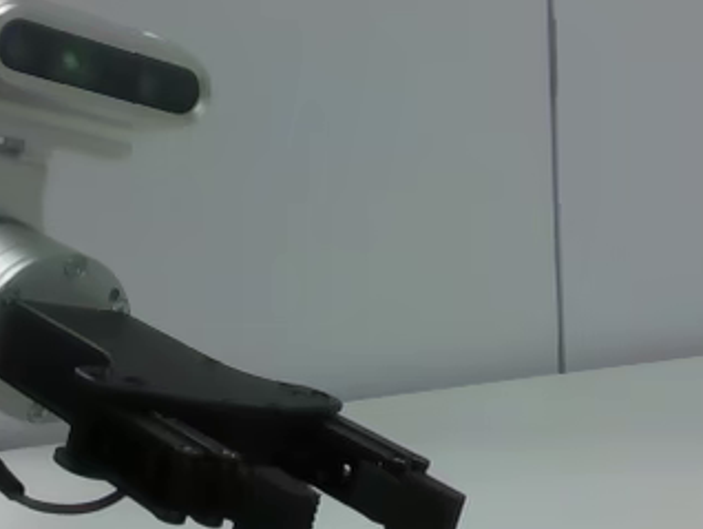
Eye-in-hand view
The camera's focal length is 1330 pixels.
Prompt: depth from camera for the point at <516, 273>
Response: Looks like 89.3 centimetres.

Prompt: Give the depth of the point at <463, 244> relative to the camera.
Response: 88.1 centimetres or so.

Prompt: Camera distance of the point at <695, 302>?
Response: Estimated at 92.7 centimetres.

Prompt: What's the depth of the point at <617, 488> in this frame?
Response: Roughly 64.6 centimetres.

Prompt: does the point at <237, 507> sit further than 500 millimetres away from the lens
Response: no

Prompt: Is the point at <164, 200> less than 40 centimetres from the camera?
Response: no

